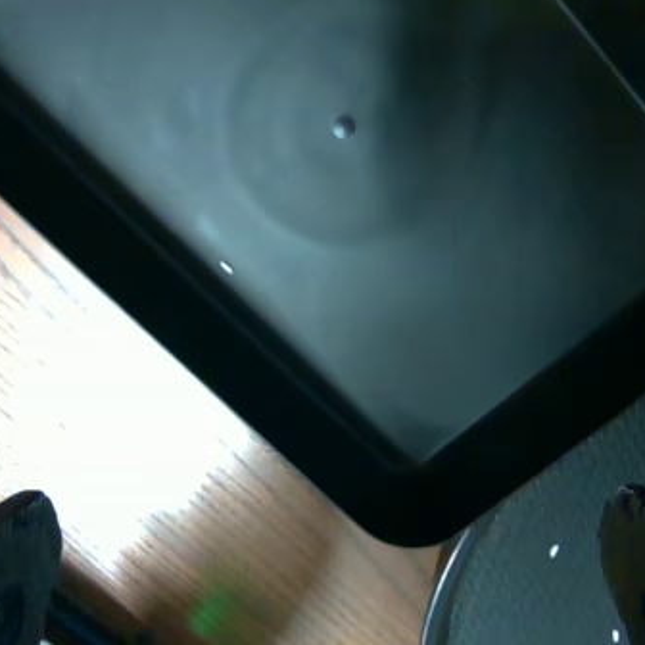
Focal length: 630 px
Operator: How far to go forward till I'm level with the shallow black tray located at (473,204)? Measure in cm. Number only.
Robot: 16
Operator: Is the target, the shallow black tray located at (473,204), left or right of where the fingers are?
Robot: right
